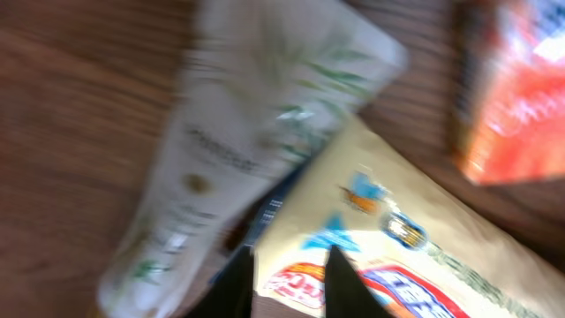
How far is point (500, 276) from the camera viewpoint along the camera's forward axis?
0.143m

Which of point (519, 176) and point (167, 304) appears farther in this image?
point (167, 304)

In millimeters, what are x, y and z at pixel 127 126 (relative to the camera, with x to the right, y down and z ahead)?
(-81, -17, 148)

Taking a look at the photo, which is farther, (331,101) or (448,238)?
(448,238)

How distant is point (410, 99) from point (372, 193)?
4.7 centimetres

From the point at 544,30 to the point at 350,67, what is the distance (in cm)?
6.3

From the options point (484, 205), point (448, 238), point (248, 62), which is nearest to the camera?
point (248, 62)

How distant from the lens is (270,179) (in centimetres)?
12.3

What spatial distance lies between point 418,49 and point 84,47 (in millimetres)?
148

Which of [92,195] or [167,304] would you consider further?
[92,195]

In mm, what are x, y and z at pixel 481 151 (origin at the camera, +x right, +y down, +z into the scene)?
(82, -3, 118)

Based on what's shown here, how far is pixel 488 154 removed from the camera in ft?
0.386

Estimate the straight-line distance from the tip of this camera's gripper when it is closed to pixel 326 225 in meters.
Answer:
0.050

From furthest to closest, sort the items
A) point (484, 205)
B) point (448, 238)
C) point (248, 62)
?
1. point (484, 205)
2. point (448, 238)
3. point (248, 62)

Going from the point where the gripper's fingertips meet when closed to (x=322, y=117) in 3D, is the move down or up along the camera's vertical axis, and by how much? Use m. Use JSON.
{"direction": "up", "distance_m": 0.050}

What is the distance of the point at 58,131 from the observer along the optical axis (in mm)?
151

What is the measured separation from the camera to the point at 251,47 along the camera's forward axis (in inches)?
4.14

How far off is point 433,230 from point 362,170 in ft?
0.150

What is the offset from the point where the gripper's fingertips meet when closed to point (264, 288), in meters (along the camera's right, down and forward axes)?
(-0.011, 0.044, 0.078)

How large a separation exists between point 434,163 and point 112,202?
0.613 feet

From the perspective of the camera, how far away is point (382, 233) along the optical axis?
0.136 metres

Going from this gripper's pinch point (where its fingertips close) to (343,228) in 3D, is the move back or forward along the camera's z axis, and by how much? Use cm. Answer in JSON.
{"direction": "forward", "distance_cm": 4.3}

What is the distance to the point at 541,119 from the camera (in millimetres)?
108

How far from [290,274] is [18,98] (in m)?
0.169

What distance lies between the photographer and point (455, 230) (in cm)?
13.8

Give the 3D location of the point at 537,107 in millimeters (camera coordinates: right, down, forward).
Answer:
(95, -20, 106)

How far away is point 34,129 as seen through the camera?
151 mm
